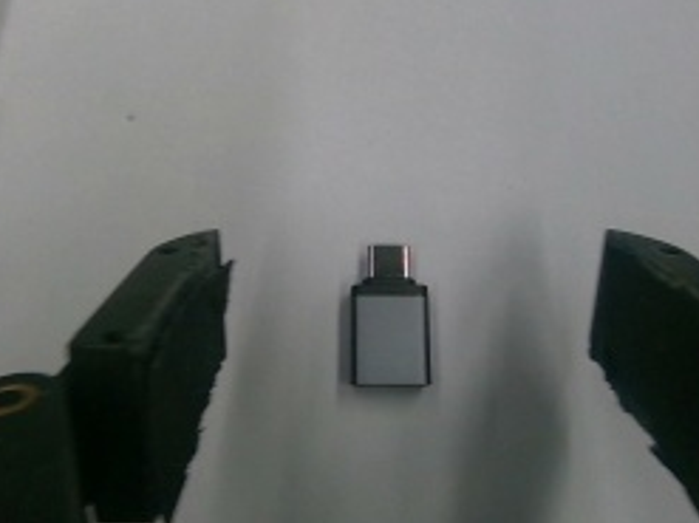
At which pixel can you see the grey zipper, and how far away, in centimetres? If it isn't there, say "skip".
skip
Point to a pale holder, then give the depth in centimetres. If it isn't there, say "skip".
skip
